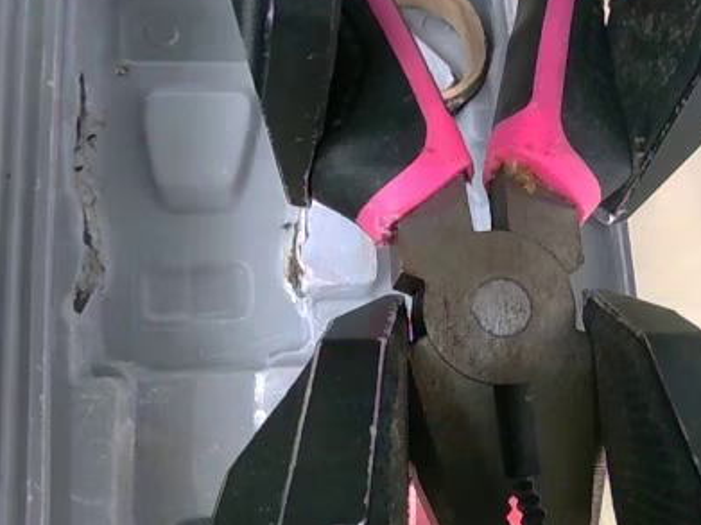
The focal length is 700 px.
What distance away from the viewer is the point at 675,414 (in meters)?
0.062

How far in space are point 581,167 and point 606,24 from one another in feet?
0.089

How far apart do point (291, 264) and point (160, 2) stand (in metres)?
0.077

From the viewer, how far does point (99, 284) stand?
6.74 inches

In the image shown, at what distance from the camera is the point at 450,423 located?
0.084 m

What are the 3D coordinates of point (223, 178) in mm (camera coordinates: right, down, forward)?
(-33, -22, 188)

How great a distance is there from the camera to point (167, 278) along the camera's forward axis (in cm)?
18.0

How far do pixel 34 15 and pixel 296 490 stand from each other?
0.510 ft

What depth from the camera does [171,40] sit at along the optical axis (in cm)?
19.2

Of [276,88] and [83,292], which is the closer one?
[276,88]

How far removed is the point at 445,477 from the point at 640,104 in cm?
5.7

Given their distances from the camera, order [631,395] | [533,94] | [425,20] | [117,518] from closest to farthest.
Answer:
[631,395] → [533,94] → [117,518] → [425,20]

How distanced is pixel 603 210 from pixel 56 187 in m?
0.125

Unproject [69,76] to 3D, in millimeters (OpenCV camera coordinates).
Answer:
(-67, -45, 178)

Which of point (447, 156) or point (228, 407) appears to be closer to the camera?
point (447, 156)

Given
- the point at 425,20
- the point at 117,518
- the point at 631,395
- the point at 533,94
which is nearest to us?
the point at 631,395

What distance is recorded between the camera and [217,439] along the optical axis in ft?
0.569

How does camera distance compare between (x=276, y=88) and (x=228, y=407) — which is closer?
(x=276, y=88)

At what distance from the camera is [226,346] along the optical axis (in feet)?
0.587

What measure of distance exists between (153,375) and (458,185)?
106mm

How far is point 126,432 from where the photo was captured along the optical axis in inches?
6.49

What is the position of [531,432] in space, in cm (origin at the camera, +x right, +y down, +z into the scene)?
(2.2, 2.1, 8.4)

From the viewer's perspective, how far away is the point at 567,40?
0.098m
